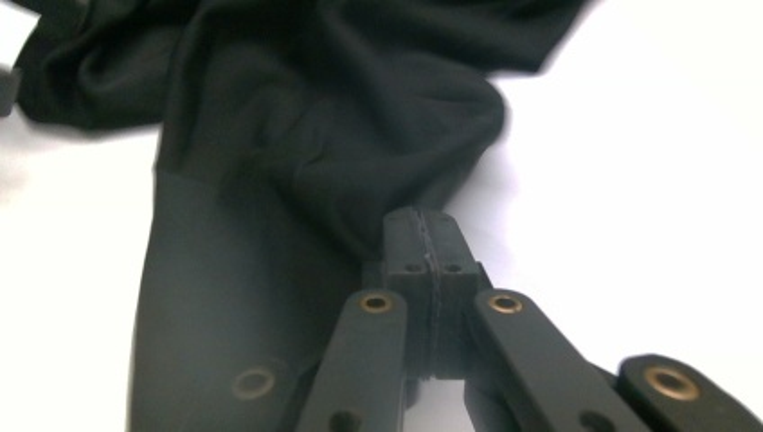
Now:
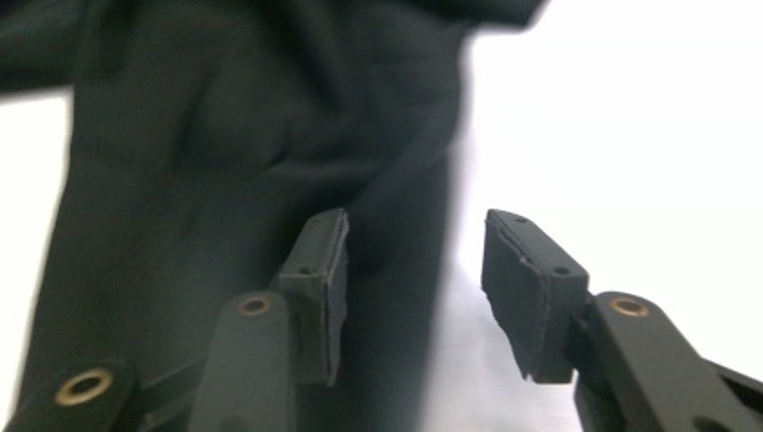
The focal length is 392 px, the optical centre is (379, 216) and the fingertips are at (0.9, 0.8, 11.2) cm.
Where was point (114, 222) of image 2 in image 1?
[196, 236]
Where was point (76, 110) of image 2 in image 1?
[164, 141]
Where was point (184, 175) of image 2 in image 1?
[248, 188]
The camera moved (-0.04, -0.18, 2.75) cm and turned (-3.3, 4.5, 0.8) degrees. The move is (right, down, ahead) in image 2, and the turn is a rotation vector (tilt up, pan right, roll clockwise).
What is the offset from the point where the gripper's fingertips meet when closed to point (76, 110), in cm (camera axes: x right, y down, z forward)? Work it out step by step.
Match in image 1: (164, 141)
Lens distortion: small
Without the rotation = (164, 141) rotated by (3.3, -4.5, -0.8) degrees = (118, 116)
Disparity in x = 118 − 76 = 42 px
Pixels from centre = 118 − 379 = -261 px
Depth = (focal length × move right − pixels from centre × move ahead) / disparity = (392 × (-0.04) − (-261) × 2.75) / 42 = (-15.68 − (-717.75)) / 42 = 702.07 / 42 = 16.7 cm
Right of the camera ≈ -13.1 cm
Down from the camera ≈ -4.6 cm
From the fingertips = (right, down, depth) − fingertips = (-13.1, -4.6, 16.7) − (0.9, 0.8, 11.2) = (-14.0, -5.4, 5.5) cm
Between the fingers? no
